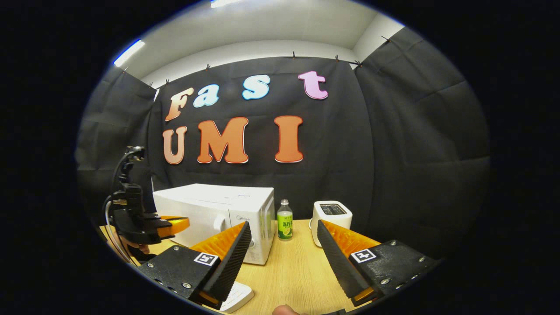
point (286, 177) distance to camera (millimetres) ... 753
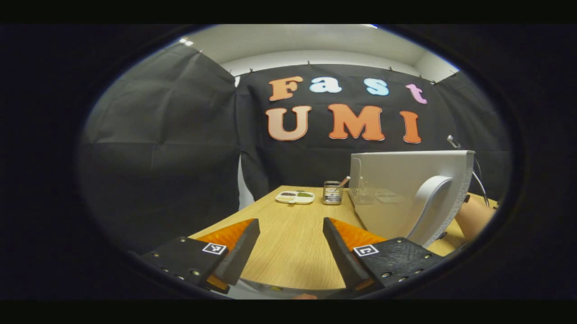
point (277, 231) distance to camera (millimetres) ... 343
